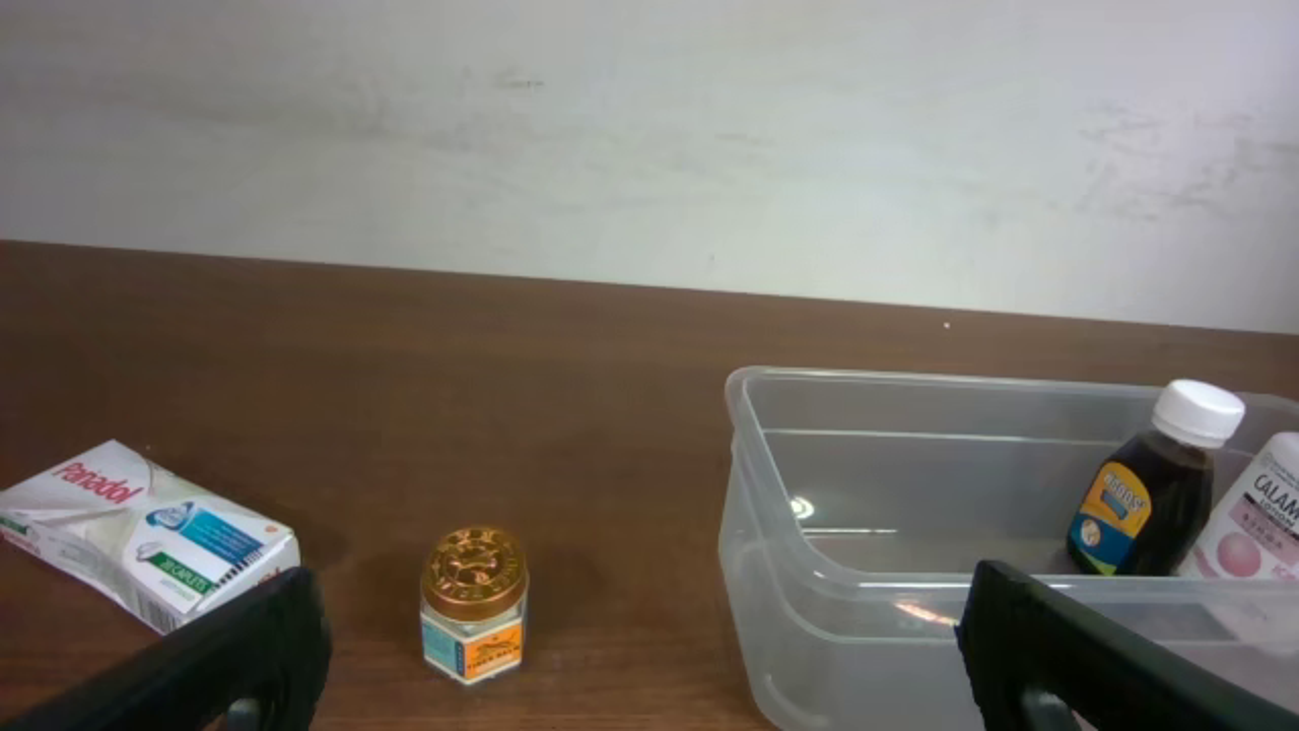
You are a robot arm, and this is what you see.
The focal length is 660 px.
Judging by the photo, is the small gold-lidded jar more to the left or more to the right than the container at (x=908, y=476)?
left
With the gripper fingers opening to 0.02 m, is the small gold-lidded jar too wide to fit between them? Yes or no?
yes
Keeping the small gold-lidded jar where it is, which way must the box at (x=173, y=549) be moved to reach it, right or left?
right
